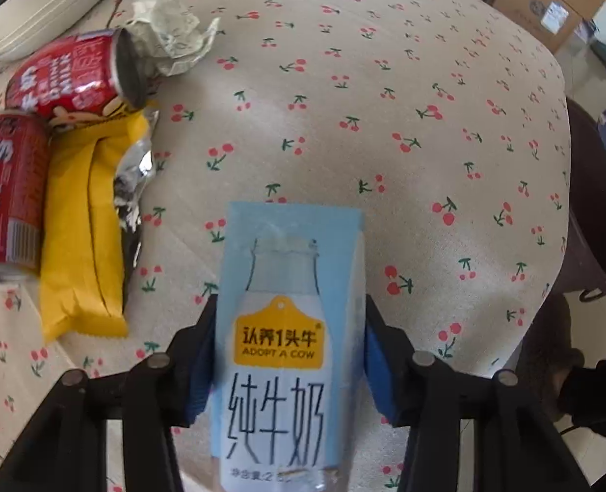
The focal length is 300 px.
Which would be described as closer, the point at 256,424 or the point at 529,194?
the point at 256,424

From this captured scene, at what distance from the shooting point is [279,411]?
0.271 feet

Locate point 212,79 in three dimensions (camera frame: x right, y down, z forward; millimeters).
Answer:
(-54, -99, 155)

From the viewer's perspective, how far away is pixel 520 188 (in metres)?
0.15

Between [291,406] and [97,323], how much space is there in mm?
96

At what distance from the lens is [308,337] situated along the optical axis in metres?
0.09

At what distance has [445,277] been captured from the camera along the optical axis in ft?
0.47

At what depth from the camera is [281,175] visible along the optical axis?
14.9cm

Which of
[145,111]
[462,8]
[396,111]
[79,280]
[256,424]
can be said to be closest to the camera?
[256,424]

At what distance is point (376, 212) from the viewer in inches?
5.84

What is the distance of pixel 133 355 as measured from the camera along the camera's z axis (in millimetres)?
117

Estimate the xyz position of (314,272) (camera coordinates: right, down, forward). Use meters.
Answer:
(0.004, 0.008, 0.096)

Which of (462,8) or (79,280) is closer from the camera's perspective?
(79,280)

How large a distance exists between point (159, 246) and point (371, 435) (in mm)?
135

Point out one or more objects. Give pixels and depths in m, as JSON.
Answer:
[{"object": "counter", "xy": [401, 89], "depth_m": 0.164}]

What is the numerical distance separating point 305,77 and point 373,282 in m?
0.12

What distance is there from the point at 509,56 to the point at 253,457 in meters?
0.36

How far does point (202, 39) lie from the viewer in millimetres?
130
